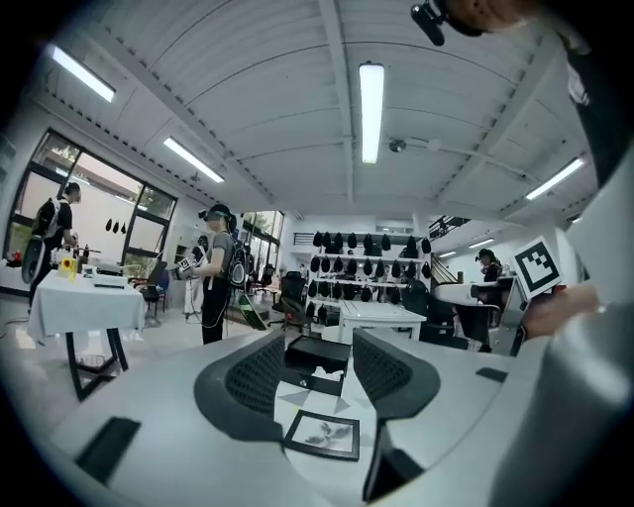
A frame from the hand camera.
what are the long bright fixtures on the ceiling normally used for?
lighting up the room
I'm checking: the point at (x=317, y=237) further than 6m from the camera?
no
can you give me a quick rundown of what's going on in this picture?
it's a fisheye view of a bright white room with strip lights on the ceiling and several people standing or working at tables. there's a shelf full of dark items along the back, and a light-colored table up close with a framed picture on it between two dark gripper-like pieces.
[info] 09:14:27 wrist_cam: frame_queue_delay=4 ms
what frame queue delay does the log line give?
4 ms
Find the depth of the point at (x=253, y=141). I need it in meters. Tell me briefly.
About 1.82m from the camera.
Could you estimate how far the black box @ (x=318, y=354) is from the camera (meters)? Answer in a sentence.
That's 0.52m.
depth from camera for the point at (x=325, y=204)
I need it in meters. Answer in a sentence.
It's about 3.30m away.
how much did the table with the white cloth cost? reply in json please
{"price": null, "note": "can't tell the price from a photo"}
